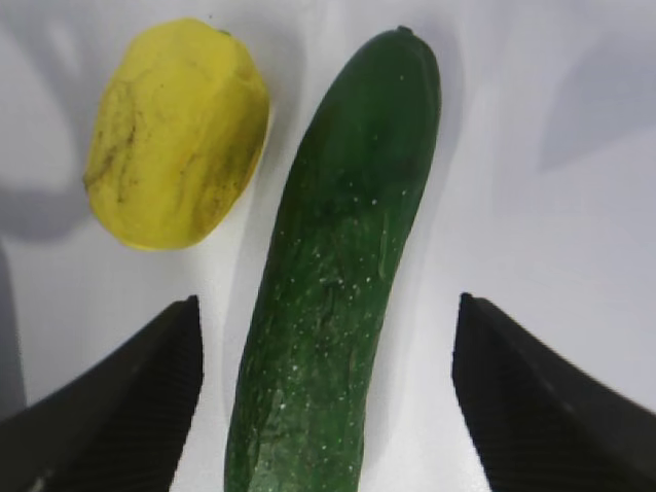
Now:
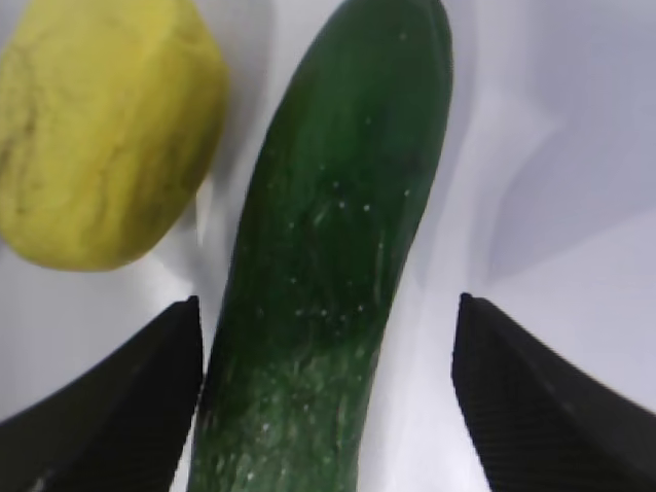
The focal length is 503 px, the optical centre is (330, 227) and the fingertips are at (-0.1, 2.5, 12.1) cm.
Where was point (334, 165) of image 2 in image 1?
[350, 169]
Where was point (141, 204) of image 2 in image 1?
[206, 198]
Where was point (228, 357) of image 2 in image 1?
[267, 314]
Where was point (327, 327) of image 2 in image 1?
[343, 292]
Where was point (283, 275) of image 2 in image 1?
[310, 251]
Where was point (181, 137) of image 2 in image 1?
[236, 149]
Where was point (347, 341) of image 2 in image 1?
[358, 305]
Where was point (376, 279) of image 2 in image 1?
[381, 258]
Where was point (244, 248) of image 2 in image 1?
[281, 232]
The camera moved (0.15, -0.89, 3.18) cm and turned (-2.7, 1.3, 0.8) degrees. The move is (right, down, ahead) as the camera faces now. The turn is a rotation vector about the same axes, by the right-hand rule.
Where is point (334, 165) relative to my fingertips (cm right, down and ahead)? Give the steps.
Match in image 1: (350, 169)
Lens distortion: small
Without the rotation = (350, 169) rotated by (2.7, -1.3, -0.8) degrees = (338, 145)
Parallax in y = 145 - 165 = -20 px
Pixels from centre = 145 - 227 = -82 px
Depth = (focal length × move down - pixels from centre × move ahead) / parallax = (503 × (-0.89) - (-82) × 3.18) / (-20) = (-447.67 - (-260.76)) / (-20) = -186.91 / (-20) = 9.3 cm
Right of the camera = (x - centre x) × depth / focal length = (334 - 330) × 9.3 / 503 = 0.1 cm
Down from the camera = (y - centre y) × depth / focal length = (165 - 227) × 9.3 / 503 = -1.1 cm
Offset = (right, down, depth) - fingertips = (0.1, -1.1, 9.3) - (-0.1, 2.5, 12.1) = (0.2, -3.6, -2.8) cm
Would closing now pinch that exact spot? no
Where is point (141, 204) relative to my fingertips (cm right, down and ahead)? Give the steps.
Match in image 1: (206, 198)
Lens distortion: small
Without the rotation = (206, 198) rotated by (2.7, -1.3, -0.8) degrees = (193, 176)
Parallax in x = 193 - 141 = 52 px
Pixels from centre = 193 - 330 = -137 px
Depth = (focal length × move right - pixels from centre × move ahead) / parallax = (503 × 0.15 - (-137) × 3.18) / 52 = (75.45 - (-435.66)) / 52 = 511.11 / 52 = 9.8 cm
Right of the camera = (x - centre x) × depth / focal length = (141 - 330) × 9.8 / 503 = -3.7 cm
Down from the camera = (y - centre y) × depth / focal length = (204 - 227) × 9.8 / 503 = -0.4 cm
Offset = (right, down, depth) - fingertips = (-3.7, -0.4, 9.8) - (-0.1, 2.5, 12.1) = (-3.6, -2.9, -2.3) cm
Would closing now pinch that exact spot? no
